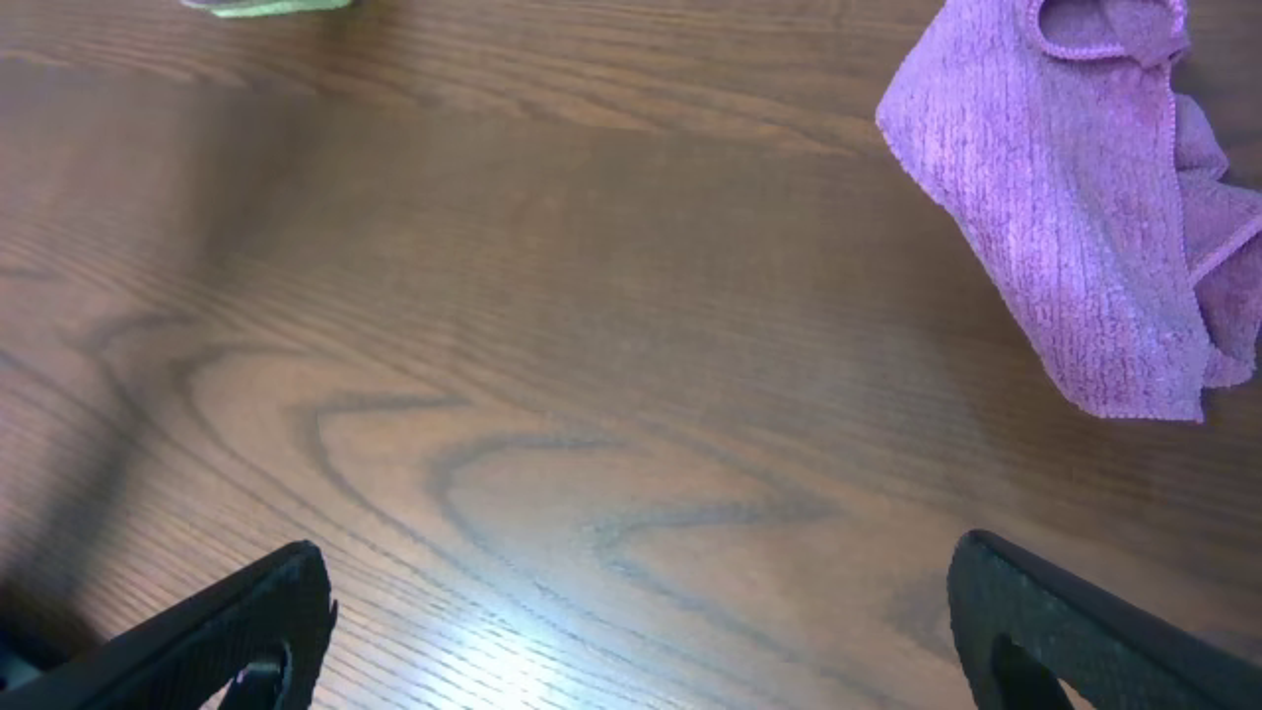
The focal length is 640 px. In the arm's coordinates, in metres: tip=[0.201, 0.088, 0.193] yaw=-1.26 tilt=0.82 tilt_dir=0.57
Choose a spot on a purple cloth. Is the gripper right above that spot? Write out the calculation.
Purple cloth: pixel (1040, 129)
Where the gripper would land: (747, 591)
Error right in the image: about 0.129 m
Error up in the image: about 0.171 m
Image right, in the arm's axes = (cos(yaw), sin(yaw)) = (cos(-1.26), sin(-1.26)) = (0.306, -0.952)
Image up, in the arm's axes = (-sin(yaw), cos(yaw)) = (0.952, 0.306)
Move = error right * image right + error up * image up = 0.129 * (0.306, -0.952) + 0.171 * (0.952, 0.306) = (0.202, -0.070) m
Goal = tip + move = (0.201, 0.088) + (0.202, -0.070) = (0.403, 0.018) m
Length of the move = sqrt(0.202^2 + (-0.070)^2) = 0.214 m
Lined up (within 0.02 m)? 0.214 >= 0.02, so no
